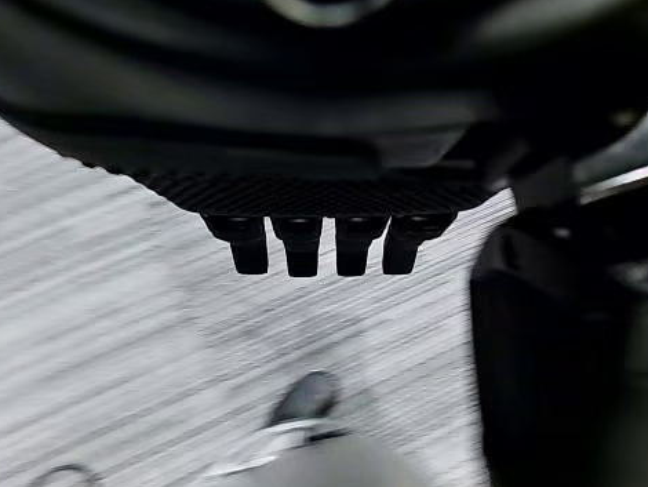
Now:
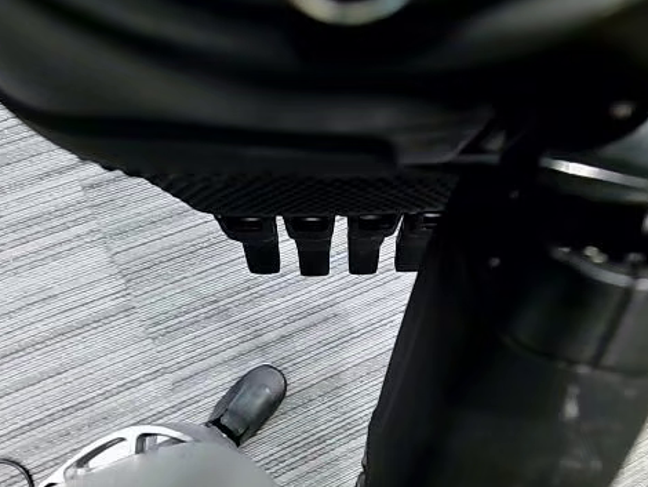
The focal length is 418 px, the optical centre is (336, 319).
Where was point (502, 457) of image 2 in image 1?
on the gripper
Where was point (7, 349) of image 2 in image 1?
[77, 360]
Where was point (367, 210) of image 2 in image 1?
on the gripper
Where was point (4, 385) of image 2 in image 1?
[74, 394]
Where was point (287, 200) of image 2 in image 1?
on the gripper
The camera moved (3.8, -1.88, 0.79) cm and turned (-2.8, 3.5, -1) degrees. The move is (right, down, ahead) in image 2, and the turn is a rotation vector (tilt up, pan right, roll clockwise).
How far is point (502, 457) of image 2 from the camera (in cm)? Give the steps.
Match in image 1: it moves with the camera, so can't triangulate
Depth ≈ 4.5 cm
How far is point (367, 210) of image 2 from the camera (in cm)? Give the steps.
Match in image 1: it moves with the camera, so can't triangulate
Depth ≈ 8.2 cm
